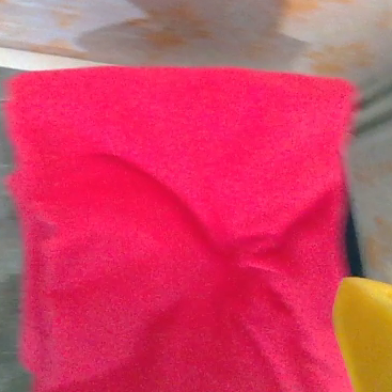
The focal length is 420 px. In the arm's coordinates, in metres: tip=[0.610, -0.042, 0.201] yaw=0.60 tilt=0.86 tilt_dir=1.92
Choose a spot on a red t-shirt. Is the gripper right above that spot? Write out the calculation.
Red t-shirt: at (179, 199)
Where the gripper would land: (90, 302)
Error right in the image ≈ 0.038 m
Error up in the image ≈ 0.045 m
Image right, in the arm's axes = (cos(yaw), sin(yaw)) = (cos(0.60), sin(0.60)) = (0.825, 0.565)
Image up, in the arm's axes = (-sin(yaw), cos(yaw)) = (-0.565, 0.825)
Move = error right × image right + error up × image up = 0.038 × (0.825, 0.565) + 0.045 × (-0.565, 0.825) = (0.006, 0.059) m
Target = tip + move = (0.610, -0.042) + (0.006, 0.059) = (0.616, 0.017) m
Length of the move = √(0.006² + 0.059²) = 0.059 m
Lined up (within 0.02 m)? 0.059 ≥ 0.02, so no
